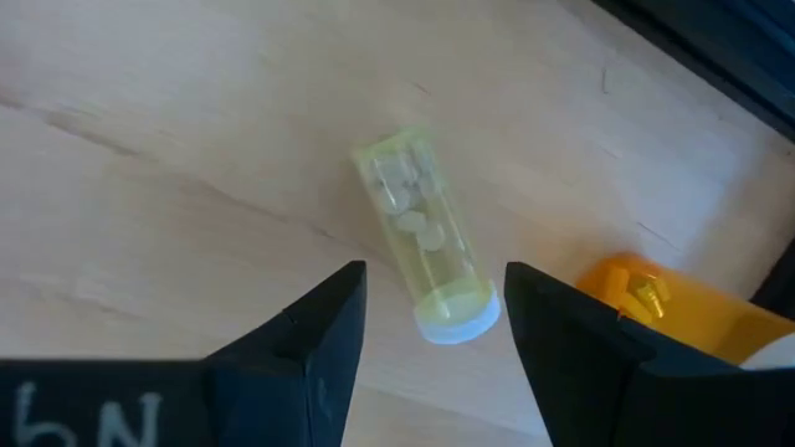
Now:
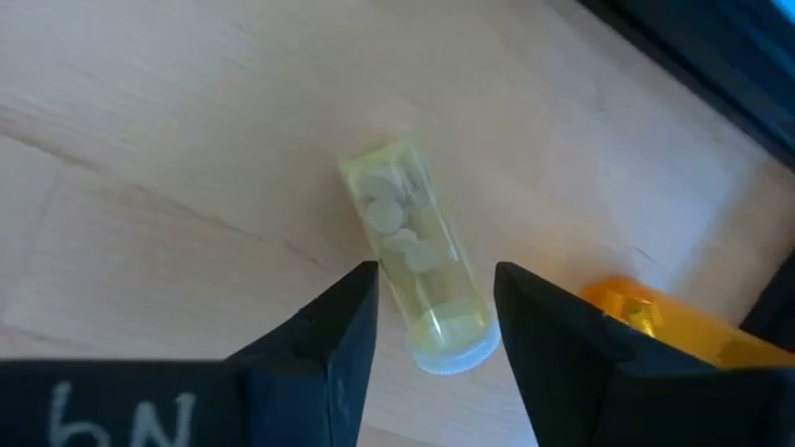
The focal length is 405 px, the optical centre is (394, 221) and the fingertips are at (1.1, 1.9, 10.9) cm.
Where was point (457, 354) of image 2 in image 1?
[460, 324]
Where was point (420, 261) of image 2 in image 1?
[428, 240]
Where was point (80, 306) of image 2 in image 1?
[132, 278]
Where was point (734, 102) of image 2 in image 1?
[740, 84]
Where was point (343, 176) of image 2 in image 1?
[355, 163]
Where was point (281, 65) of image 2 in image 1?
[297, 60]
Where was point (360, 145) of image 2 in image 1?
[373, 133]
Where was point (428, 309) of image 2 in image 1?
[434, 288]
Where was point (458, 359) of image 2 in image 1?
[461, 329]
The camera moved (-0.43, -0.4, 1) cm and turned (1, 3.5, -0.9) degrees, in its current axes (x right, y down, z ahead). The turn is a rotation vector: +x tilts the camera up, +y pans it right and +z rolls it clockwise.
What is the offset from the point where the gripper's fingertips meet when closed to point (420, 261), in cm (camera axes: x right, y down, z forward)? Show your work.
Match in image 1: (428, 240)
Lens distortion: small
Without the rotation = (428, 240) rotated by (-1, -3.5, 0.9) degrees = (403, 247)
Parallax in x = 403 − 420 = -17 px
Pixels from centre = 403 − 394 = 9 px
Depth = (focal length × move right − pixels from centre × move ahead) / parallax = (405 × (-0.43) − 9 × 1) / (-17) = (-174.15 − 9) / (-17) = -183.15 / (-17) = 10.8 cm
Right of the camera = (x − centre x) × depth / focal length = (420 − 394) × 10.8 / 405 = 0.7 cm
Down from the camera = (y − centre y) × depth / focal length = (261 − 221) × 10.8 / 405 = 1.1 cm
Offset = (right, down, depth) − fingertips = (0.7, 1.1, 10.8) − (1.1, 1.9, 10.9) = (-0.4, -0.8, -0.1) cm
Is that point where the fingertips would close? yes
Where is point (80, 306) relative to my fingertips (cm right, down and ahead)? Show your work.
Match in image 1: (132, 278)
Lens distortion: small
Without the rotation = (132, 278) rotated by (-1, -3.5, 0.9) degrees = (94, 283)
Parallax in y = 283 − 306 = -23 px
Pixels from centre = 283 − 221 = 62 px
Depth = (focal length × move down − pixels from centre × move ahead) / parallax = (405 × (-0.4) − 62 × 1) / (-23) = (-162 − 62) / (-23) = -224 / (-23) = 9.7 cm
Right of the camera ≈ -7.7 cm
Down from the camera ≈ 2.1 cm
Offset = (right, down, depth) − fingertips = (-7.7, 2.1, 9.7) − (1.1, 1.9, 10.9) = (-8.8, 0.2, -1.2) cm
Is that point where the fingertips would close? no
